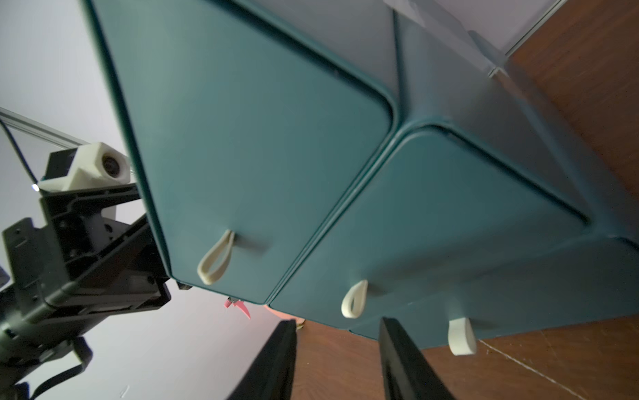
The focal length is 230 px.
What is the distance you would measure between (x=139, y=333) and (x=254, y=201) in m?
0.694

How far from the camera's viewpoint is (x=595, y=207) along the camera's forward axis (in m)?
0.072

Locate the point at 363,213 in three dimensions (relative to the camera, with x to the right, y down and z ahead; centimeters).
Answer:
(1.6, 0.5, 8.3)

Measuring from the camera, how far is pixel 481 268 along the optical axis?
93 mm

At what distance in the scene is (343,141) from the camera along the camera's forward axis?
64mm

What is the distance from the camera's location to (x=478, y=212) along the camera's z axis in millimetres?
70

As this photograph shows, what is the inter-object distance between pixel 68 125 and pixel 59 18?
32.4 centimetres

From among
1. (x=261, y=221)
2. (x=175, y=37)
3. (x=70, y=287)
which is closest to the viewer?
(x=175, y=37)

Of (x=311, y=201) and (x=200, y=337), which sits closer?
(x=311, y=201)

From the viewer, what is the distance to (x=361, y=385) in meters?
0.277

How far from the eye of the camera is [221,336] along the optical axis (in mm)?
604

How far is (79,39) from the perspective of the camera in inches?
17.54

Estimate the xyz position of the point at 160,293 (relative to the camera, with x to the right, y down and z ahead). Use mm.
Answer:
(-147, 81, 217)

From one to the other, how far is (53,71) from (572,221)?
83.6cm

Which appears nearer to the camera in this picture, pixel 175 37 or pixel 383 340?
pixel 175 37

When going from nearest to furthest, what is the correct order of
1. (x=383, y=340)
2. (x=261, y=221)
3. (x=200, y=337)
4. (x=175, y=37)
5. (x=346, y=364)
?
(x=175, y=37), (x=383, y=340), (x=261, y=221), (x=346, y=364), (x=200, y=337)

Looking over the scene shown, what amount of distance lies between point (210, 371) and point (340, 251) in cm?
65.6

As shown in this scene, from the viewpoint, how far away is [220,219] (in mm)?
102

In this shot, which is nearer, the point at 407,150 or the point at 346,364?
the point at 407,150

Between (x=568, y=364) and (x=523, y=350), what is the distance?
0.022 metres

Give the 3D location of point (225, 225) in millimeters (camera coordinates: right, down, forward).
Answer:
(-43, 11, 106)

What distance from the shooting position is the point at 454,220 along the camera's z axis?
0.075 metres
